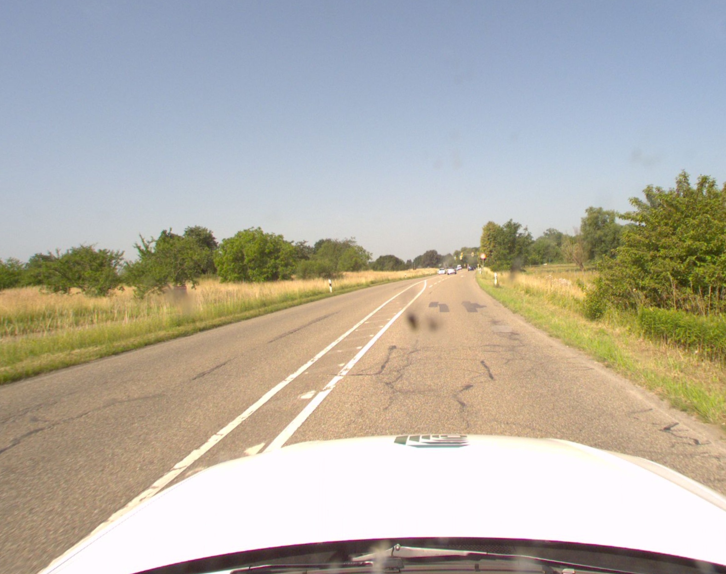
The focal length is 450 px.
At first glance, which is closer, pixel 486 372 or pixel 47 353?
pixel 486 372

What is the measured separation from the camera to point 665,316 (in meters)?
7.95

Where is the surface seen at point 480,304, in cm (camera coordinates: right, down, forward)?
(479, 72, 1753)

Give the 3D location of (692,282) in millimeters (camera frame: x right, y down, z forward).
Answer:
(7229, -79, 8869)

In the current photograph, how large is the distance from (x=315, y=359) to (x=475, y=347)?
9.82 feet

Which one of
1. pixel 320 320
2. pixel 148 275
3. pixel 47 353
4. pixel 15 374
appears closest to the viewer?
pixel 15 374

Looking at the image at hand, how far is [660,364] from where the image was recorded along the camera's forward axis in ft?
19.9

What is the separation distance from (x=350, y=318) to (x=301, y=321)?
4.80ft

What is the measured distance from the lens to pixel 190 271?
31033mm

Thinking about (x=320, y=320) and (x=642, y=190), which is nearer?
(x=642, y=190)

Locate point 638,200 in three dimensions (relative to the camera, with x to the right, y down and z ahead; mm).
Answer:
(7250, -2245, 10743)

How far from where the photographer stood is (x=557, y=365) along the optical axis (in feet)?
21.7

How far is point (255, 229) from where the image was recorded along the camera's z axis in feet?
192

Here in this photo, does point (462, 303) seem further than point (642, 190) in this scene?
Yes

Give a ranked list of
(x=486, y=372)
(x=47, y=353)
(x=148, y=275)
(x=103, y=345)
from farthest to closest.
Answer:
(x=148, y=275)
(x=103, y=345)
(x=47, y=353)
(x=486, y=372)

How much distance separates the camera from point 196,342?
418 inches

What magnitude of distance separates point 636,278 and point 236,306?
15575mm

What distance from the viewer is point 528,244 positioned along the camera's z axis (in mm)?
46908

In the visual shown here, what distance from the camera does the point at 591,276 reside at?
1317 centimetres

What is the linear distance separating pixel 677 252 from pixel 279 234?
53918 mm

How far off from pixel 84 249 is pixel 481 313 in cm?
2951

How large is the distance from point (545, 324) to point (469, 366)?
478 centimetres

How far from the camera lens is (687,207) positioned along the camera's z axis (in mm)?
9434
